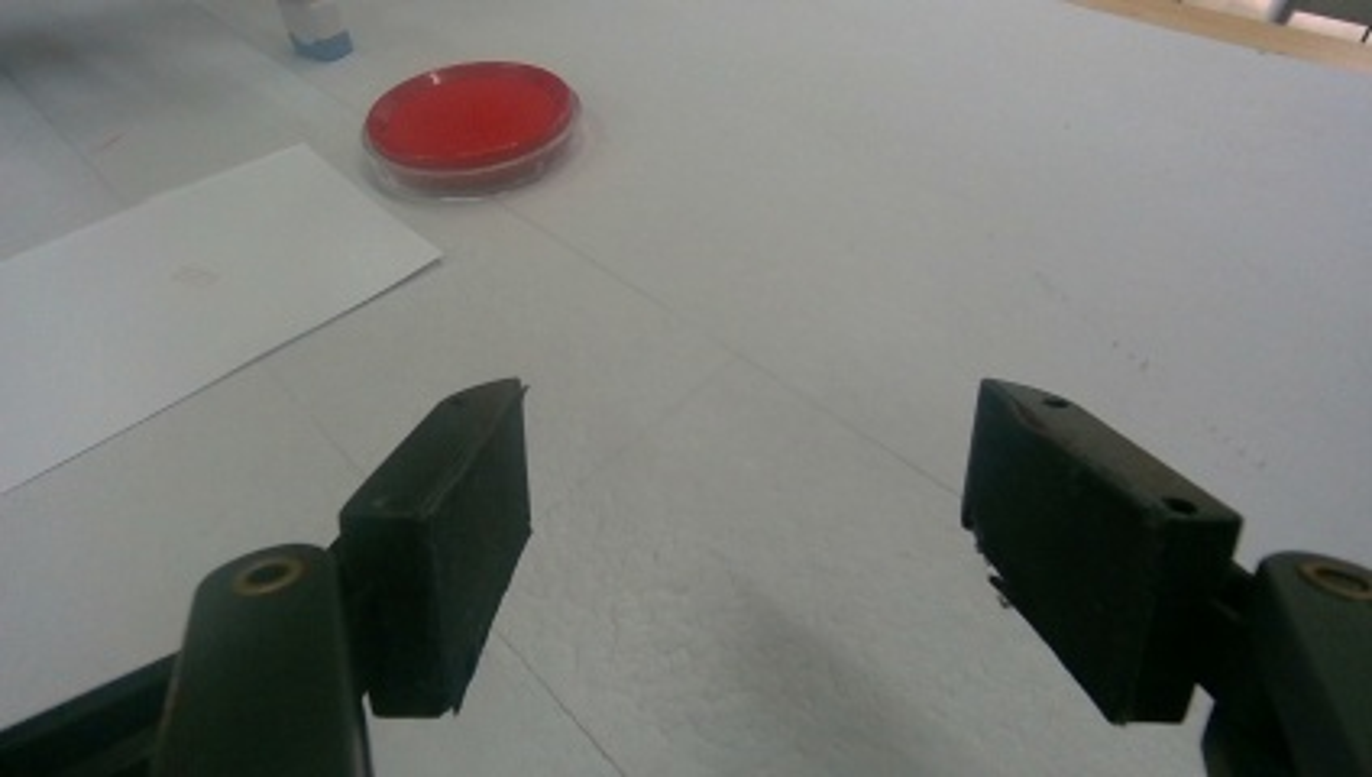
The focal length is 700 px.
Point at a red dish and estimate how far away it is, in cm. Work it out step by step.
Position in the image: (470, 127)
Edges: (367, 127), (571, 127)
Size in pixels = 571 - 367 = 204 px
Real size: about 7.3 cm
Depth = focal length * real size / size in pixels = 700 * 7.3 / 204 = 25.0 cm
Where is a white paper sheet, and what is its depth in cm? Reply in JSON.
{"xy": [169, 292], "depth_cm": 21.3}
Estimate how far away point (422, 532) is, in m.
0.066
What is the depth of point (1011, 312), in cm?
20.1
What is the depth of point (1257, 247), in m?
0.220
